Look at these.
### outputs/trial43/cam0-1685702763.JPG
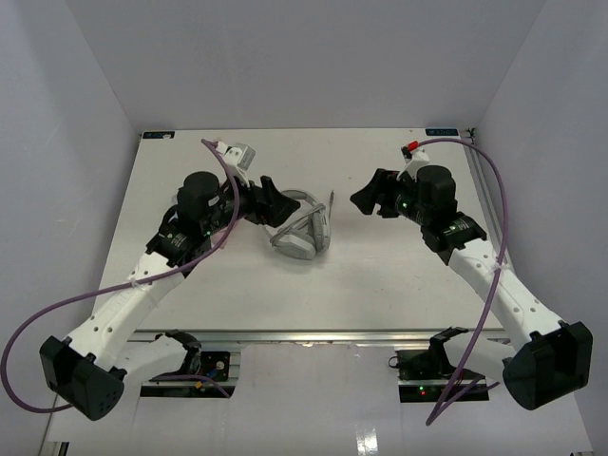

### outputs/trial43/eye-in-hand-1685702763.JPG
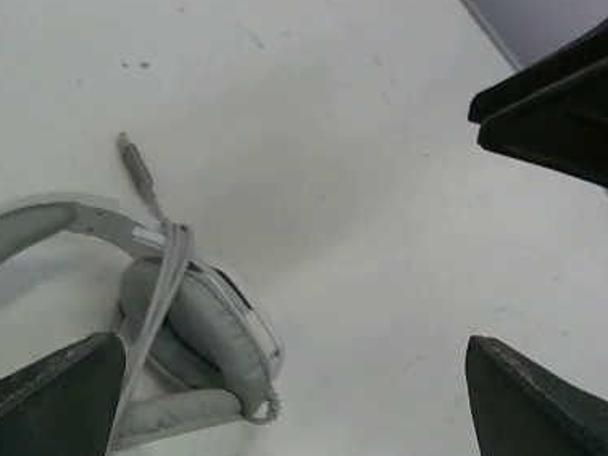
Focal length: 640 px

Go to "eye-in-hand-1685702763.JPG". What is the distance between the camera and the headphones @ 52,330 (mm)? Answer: 413mm.
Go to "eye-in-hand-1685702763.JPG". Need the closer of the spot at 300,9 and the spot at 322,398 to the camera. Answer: I'd say the spot at 322,398.
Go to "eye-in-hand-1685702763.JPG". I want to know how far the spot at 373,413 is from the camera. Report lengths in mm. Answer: It's 477mm away.
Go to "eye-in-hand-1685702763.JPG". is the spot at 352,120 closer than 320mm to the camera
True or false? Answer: False.
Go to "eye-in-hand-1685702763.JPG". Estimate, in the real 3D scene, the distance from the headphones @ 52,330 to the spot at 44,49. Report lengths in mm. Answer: Somewhere around 225mm.
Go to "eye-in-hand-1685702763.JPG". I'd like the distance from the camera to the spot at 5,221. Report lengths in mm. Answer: It's roughly 346mm from the lens.
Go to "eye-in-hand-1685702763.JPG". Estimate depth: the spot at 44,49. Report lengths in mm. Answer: Close to 500mm.
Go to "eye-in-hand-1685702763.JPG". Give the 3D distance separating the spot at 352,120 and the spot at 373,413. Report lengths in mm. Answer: That's roughly 269mm.
